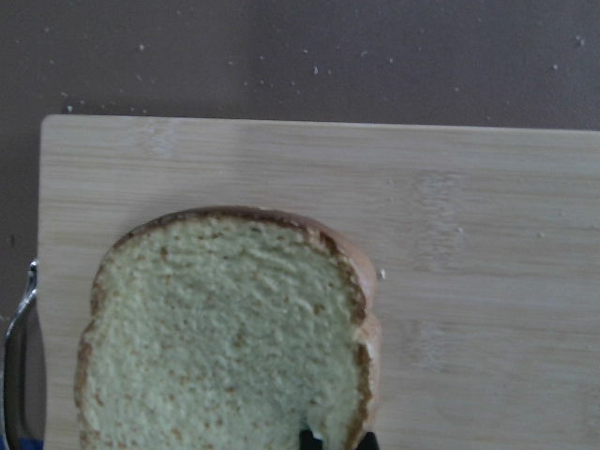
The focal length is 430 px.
**Which is closer to where the photo was taken from, the point at <296, 386> or the point at <32, 47>? Tell me briefly.**
The point at <296, 386>, by the look of it.

**Now find how far the point at <32, 47> is from the point at <404, 227>. Tell me briefly.**
18.4 cm

**Depth to the point at <399, 185>, please. Tell me briefly.**
The point at <399, 185> sits about 16.8 cm away.

**Find the distance between the point at <383, 120> and the point at <537, 433>. Tell me briefly.**
13.7 cm

**what is distance between the point at <399, 185> and the point at <92, 368>
Tell me briefly.**
Just about 13.4 cm.

**If I'm looking through this camera, how far away is the point at <383, 120>? Tell me briefly.**
It's 18.3 cm away.

**How far from the camera would you say the point at <92, 368> is? Tell me briefly.**
It's roughly 15.9 cm from the lens.

**what depth is the point at <404, 227> at
Tell me briefly.**
It's roughly 16.8 cm from the lens.

